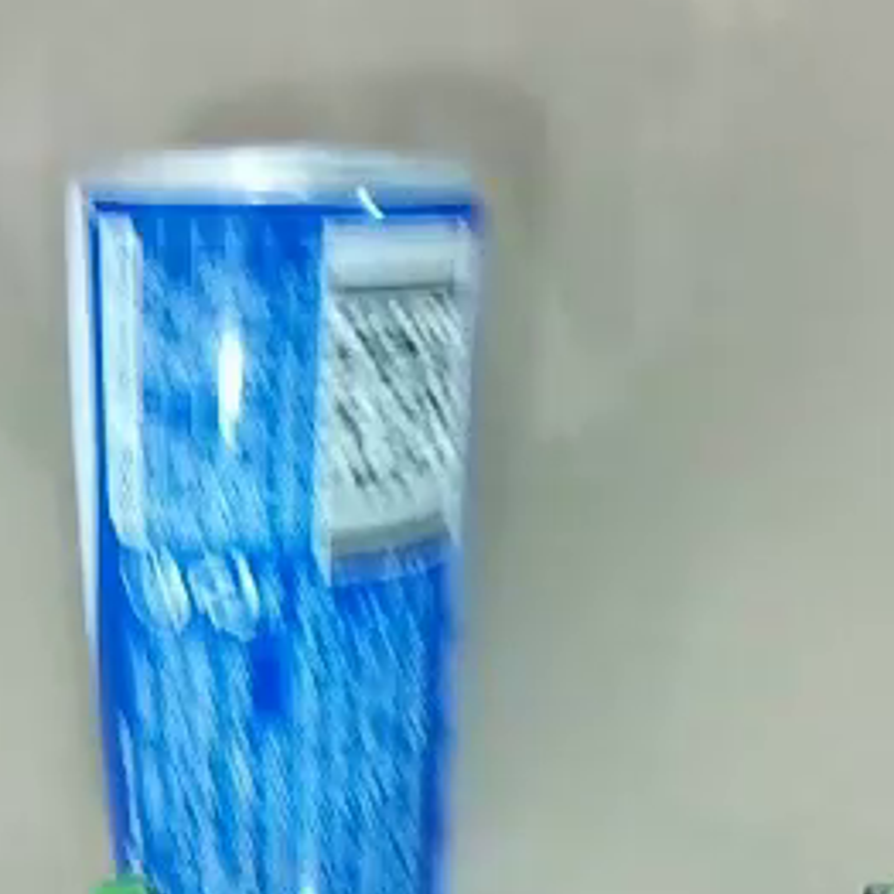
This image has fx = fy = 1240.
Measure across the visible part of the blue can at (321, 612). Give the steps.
Actual span ≈ 5.3 cm
Edges: (87, 612), (462, 612)
Span in pixels = 462 − 87 = 375 px
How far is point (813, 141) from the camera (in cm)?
19.1
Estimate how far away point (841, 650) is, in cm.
23.1
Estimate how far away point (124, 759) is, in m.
0.169
